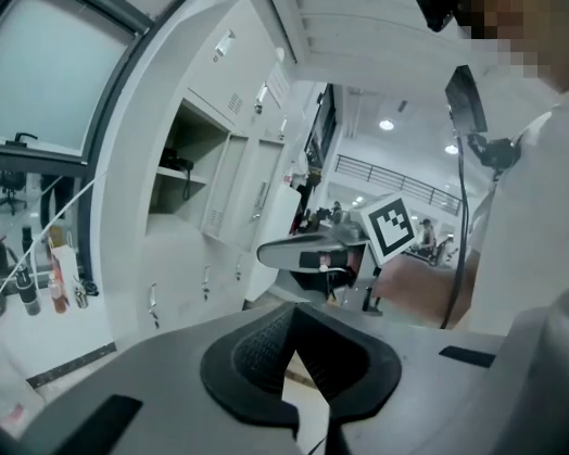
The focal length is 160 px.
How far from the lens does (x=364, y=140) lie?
542.5cm

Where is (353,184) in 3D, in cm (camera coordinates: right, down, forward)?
(256.9, -162.1, 571.5)

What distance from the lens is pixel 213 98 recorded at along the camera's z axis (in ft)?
1.418

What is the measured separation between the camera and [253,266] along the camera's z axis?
124.8cm

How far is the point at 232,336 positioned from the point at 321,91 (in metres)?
3.402

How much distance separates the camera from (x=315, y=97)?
7.312 ft

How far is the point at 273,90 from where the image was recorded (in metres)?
0.668

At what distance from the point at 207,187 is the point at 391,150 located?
22.476ft

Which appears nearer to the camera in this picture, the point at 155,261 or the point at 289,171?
the point at 155,261

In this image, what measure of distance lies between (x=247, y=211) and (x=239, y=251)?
47.0 cm

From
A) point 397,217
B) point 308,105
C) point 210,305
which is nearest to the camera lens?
point 397,217

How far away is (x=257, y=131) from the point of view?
0.713m

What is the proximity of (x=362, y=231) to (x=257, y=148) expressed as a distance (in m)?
0.510

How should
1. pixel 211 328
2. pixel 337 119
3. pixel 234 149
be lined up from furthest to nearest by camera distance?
pixel 337 119, pixel 234 149, pixel 211 328

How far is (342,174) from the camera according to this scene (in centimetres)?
575.8

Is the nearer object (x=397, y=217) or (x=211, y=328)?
(x=211, y=328)

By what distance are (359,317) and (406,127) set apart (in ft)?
21.031

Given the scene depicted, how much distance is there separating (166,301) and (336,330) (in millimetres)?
728

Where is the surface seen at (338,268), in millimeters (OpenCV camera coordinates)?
(63, 49, 186)

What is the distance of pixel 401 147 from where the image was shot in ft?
16.352

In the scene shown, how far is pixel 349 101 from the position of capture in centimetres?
403.3

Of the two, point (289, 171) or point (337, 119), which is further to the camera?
point (337, 119)

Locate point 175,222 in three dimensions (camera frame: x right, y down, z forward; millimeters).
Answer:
(-472, -21, 639)
